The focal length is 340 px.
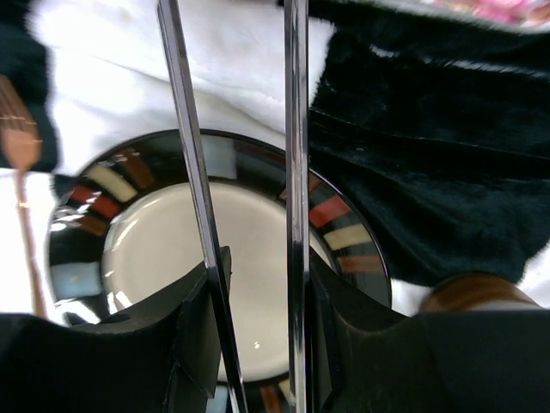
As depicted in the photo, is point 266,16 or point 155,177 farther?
point 155,177

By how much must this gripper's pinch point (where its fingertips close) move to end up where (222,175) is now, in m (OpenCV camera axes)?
(-0.026, -0.038, 0.043)

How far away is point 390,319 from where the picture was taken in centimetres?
6.8

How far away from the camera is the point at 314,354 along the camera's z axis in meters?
0.086

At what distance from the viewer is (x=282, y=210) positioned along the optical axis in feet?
0.655

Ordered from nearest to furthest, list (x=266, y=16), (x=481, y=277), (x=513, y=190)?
(x=266, y=16) → (x=513, y=190) → (x=481, y=277)

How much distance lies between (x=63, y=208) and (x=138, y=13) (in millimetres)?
119

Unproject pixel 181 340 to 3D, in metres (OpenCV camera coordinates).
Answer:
(-0.020, 0.027, 0.070)

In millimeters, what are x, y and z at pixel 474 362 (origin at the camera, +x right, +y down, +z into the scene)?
(18, 14, 31)

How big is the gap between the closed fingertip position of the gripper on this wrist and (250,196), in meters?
0.057

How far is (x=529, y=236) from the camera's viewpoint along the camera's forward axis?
197mm

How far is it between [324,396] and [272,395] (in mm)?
205

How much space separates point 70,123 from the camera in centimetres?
20.2

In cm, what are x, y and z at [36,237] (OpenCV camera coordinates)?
(-16.7, 1.9, 23.4)

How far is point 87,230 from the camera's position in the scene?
8.41 inches

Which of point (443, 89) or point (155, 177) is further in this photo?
point (155, 177)

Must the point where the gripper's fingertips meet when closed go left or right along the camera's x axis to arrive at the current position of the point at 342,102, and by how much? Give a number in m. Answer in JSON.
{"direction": "right", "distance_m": 0.038}

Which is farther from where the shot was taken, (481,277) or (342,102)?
(481,277)

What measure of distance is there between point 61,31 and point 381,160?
182mm

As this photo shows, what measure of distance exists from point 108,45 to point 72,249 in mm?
128

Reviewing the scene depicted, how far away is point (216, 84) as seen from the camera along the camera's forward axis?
174 millimetres

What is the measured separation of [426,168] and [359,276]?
0.073 meters

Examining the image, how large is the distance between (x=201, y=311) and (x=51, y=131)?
0.598 ft

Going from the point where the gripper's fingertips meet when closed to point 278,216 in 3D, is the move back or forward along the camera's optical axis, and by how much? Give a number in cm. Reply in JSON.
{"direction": "forward", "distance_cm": 5.4}

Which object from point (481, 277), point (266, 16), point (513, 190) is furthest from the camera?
point (481, 277)

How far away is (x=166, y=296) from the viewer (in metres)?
0.089

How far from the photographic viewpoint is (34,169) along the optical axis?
0.215 m
